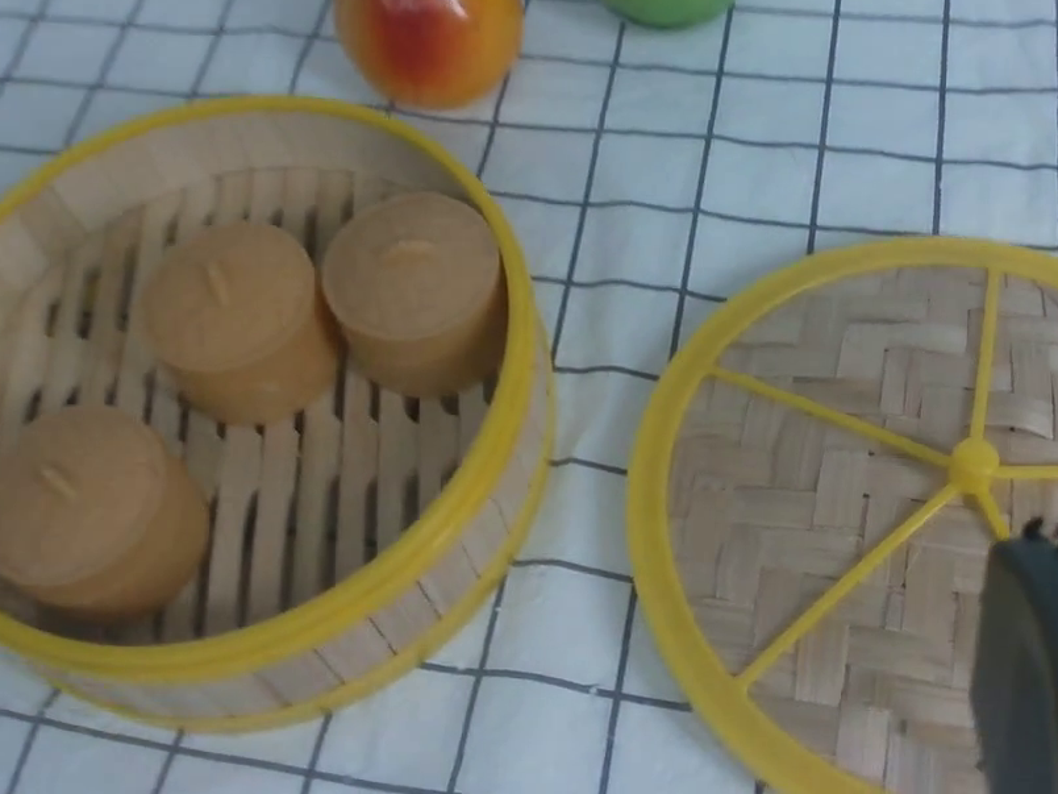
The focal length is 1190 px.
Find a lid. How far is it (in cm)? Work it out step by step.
Position in the image: (230, 289)
Edges: (146, 334), (308, 259)
Span in pixels = √((308 - 146)² + (334 - 259)²) = 179 px
Physical span ≈ 6.0 cm
Depth = focal length · physical span / span in pixels = 1190 · 6.0 / 179 = 39.9 cm
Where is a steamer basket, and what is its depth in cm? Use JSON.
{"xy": [377, 495], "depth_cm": 40.9}
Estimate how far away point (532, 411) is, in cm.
40.2
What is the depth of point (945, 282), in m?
0.438
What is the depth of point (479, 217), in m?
0.423
